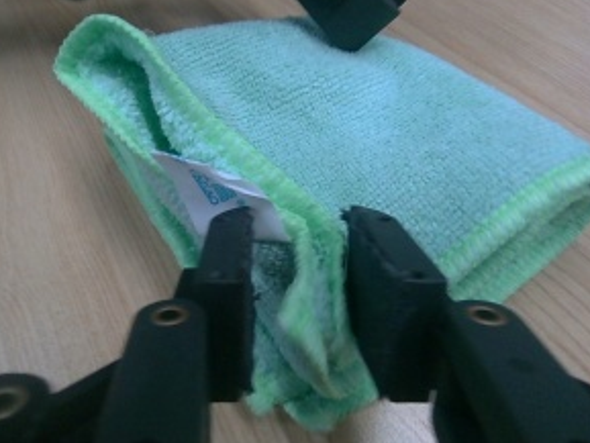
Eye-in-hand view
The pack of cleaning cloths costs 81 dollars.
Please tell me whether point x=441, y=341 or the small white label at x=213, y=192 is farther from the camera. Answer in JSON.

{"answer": "small white label at x=213, y=192"}

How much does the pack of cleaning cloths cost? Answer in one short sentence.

The pack costs 81 dollars.

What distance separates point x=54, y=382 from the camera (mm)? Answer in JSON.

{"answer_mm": 114}

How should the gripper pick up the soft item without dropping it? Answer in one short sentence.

Pinch a thick fold of the fabric firmly between both fingers and lift slowly.

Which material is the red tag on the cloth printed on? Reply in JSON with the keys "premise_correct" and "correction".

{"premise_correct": false, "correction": "The tag on the cloth is white, not red."}

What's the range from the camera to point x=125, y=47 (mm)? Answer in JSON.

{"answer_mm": 117}

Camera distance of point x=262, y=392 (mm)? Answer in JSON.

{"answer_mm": 90}

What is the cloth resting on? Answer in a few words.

A wood-grain surface.

